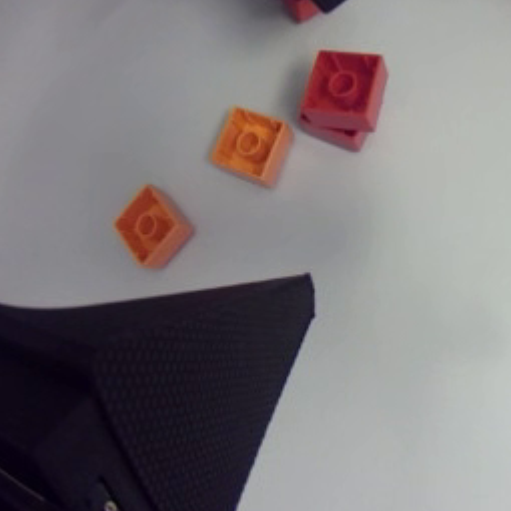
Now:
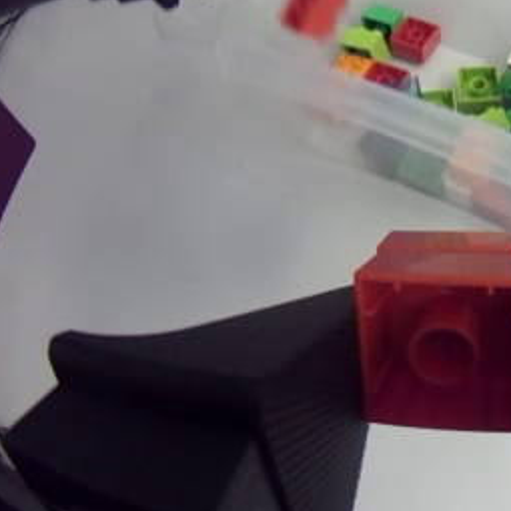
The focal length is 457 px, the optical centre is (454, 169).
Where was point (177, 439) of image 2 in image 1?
on the gripper
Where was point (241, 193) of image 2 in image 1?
out of view
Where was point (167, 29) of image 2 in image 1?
out of view
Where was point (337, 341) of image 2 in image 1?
on the gripper
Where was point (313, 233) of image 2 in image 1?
out of view
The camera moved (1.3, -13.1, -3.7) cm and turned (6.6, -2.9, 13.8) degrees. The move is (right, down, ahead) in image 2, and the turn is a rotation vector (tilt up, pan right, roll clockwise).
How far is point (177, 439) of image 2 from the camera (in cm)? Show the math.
Match in image 1: it moves with the camera, so can't triangulate
Depth: about 3.5 cm
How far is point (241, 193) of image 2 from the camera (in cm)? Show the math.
Match in image 1: out of view, so can't triangulate
Depth: about 34.5 cm
